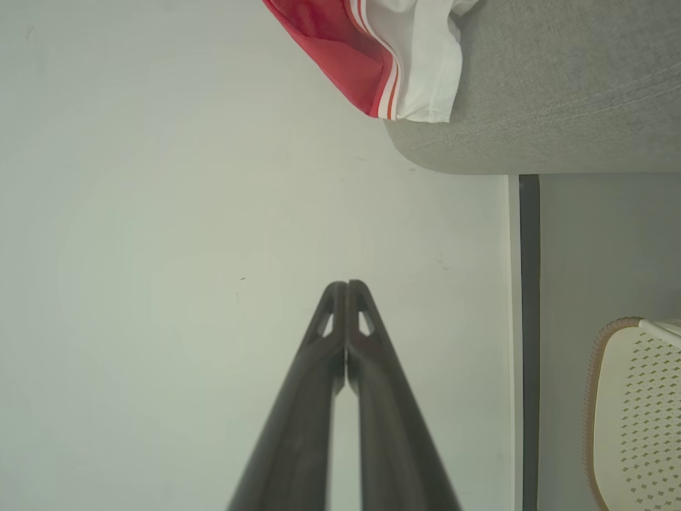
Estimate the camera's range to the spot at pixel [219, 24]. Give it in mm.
591 mm
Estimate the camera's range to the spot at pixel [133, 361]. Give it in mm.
674 mm
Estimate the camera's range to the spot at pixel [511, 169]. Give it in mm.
316 mm
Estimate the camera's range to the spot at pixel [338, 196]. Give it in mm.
653 mm
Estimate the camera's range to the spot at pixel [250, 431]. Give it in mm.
716 mm
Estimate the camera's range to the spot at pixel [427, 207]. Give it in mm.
671 mm
